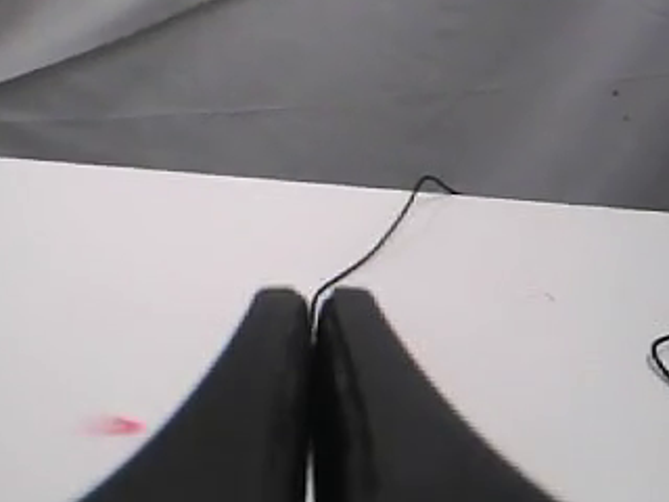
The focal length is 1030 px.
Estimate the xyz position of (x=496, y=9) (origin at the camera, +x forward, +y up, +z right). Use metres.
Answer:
(1.177, 0.279, 0.188)

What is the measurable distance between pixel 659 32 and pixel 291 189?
60.8cm

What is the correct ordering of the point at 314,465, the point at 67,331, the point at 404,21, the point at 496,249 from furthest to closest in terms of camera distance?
the point at 404,21 > the point at 496,249 > the point at 67,331 > the point at 314,465

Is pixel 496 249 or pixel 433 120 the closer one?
pixel 496 249

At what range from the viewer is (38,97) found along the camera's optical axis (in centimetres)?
131.5

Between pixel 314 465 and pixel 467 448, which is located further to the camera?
pixel 314 465

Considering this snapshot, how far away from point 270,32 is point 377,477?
118.8cm

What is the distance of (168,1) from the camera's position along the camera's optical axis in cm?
121.9

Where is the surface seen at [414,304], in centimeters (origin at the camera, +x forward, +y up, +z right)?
(61.1, -3.1, 4.7)

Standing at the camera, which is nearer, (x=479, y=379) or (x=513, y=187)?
(x=479, y=379)

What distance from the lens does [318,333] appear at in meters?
0.105

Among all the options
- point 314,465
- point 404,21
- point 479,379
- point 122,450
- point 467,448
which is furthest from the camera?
point 404,21

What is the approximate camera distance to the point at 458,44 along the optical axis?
1206 mm

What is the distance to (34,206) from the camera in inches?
28.46

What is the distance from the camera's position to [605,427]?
515 mm

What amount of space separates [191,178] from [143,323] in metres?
0.195

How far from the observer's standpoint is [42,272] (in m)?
0.642

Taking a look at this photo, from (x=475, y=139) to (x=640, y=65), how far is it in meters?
0.210

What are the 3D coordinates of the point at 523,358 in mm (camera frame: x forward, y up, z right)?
(564, -56, 100)

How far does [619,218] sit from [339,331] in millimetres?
628

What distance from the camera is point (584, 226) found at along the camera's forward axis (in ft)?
2.265

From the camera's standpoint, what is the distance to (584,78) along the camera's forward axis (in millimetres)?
1200

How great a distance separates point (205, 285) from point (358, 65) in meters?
0.664
